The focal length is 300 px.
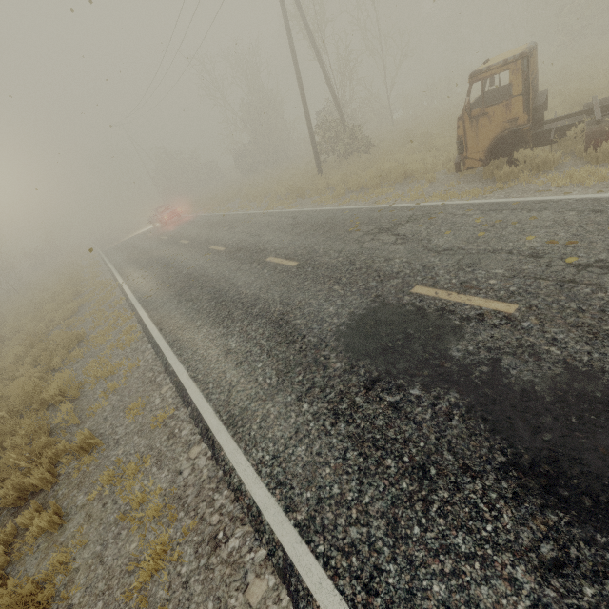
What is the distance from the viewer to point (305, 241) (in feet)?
29.4

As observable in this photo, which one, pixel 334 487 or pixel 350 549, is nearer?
pixel 350 549

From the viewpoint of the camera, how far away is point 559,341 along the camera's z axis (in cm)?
327

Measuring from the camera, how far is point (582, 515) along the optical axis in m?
2.15

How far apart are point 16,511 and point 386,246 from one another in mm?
7946

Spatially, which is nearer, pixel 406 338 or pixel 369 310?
pixel 406 338

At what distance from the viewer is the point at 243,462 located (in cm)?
368

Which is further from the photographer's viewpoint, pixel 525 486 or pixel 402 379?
pixel 402 379

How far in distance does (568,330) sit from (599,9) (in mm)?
27565

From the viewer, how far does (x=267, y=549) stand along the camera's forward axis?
2895 millimetres

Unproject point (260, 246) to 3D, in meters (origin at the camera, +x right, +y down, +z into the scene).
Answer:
(-1.48, -1.93, 10.20)

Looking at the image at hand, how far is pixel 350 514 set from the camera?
2.76 metres

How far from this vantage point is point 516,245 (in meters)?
4.95

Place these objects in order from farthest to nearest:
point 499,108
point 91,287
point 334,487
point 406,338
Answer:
point 91,287 > point 499,108 > point 406,338 > point 334,487

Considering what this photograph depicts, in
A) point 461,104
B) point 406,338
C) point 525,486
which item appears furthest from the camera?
point 461,104

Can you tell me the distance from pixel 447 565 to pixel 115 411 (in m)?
6.01

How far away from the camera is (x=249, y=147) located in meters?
30.8

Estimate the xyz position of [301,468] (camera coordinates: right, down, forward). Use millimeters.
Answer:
(-36, 1779, 3301)

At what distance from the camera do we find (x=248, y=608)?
2.62 meters

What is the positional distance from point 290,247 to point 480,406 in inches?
271

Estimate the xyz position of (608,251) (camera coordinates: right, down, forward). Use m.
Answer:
(4.08, -0.71, 4.08)

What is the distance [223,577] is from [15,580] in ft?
7.31

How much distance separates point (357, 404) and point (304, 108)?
16.3 metres
